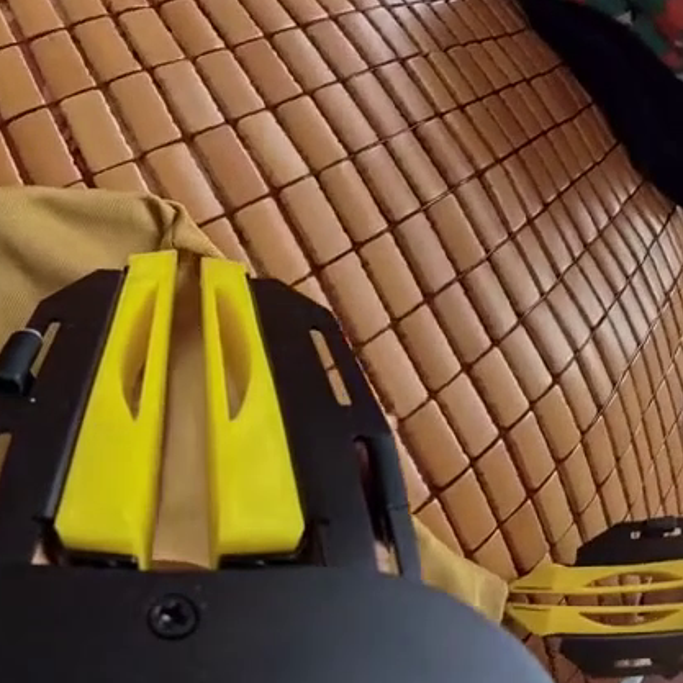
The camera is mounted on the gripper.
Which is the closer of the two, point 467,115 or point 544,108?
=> Point 467,115
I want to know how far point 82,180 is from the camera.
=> 6.4 in
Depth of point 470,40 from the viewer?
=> 11.8 in
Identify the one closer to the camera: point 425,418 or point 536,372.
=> Point 425,418
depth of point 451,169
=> 10.3 in
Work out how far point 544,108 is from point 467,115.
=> 3.7 in
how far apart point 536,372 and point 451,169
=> 5.0 in
